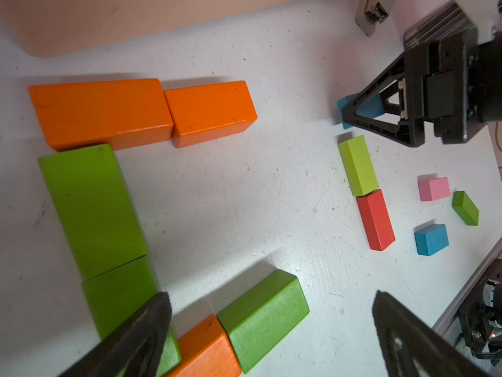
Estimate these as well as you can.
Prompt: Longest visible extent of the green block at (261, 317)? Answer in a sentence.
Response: I make the green block at (261, 317) about 5.8 cm.

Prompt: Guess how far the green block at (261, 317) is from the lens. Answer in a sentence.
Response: It's 14.1 cm away.

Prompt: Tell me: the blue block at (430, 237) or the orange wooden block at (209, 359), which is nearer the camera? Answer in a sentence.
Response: The orange wooden block is closest.

